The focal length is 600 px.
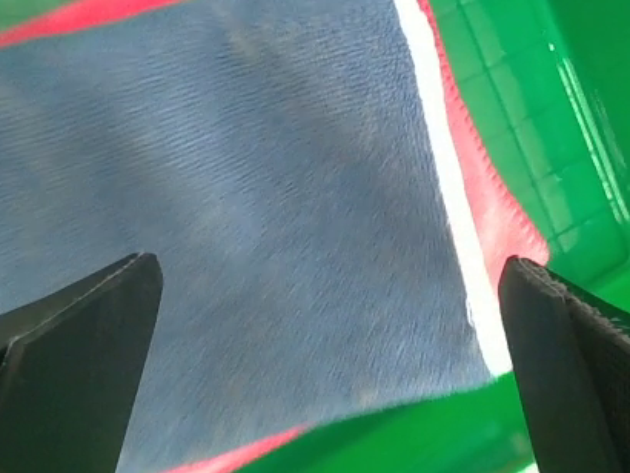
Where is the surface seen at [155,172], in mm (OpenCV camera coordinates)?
(-48, -20, 184)

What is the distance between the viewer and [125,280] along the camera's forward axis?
12.7 cm

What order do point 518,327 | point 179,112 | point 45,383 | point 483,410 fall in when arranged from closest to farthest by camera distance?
point 45,383 → point 518,327 → point 179,112 → point 483,410

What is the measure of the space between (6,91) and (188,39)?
0.181 ft

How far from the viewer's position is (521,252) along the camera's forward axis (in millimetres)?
209

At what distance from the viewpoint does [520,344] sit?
138 mm

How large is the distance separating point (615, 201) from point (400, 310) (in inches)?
4.98

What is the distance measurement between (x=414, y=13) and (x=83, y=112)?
0.342ft

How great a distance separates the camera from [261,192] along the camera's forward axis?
0.188 meters

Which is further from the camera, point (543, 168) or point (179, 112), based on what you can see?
point (543, 168)

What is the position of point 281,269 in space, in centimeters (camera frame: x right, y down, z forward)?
(-1.0, 1.0, 19.2)

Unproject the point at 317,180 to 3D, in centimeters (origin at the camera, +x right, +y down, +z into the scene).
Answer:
(0.1, -1.8, 18.6)

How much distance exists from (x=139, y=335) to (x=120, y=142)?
0.229 ft

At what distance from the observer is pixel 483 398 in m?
0.235

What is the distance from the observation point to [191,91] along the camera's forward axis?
0.181 m

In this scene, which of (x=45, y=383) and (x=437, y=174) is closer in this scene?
(x=45, y=383)

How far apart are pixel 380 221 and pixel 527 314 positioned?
6.6cm

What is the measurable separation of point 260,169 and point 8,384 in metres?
0.113

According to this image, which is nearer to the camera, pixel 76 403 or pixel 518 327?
pixel 76 403

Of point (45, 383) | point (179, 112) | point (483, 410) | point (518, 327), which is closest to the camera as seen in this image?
point (45, 383)

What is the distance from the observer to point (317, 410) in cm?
19.2

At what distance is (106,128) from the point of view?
181 mm

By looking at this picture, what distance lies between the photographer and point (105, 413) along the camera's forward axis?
0.120m
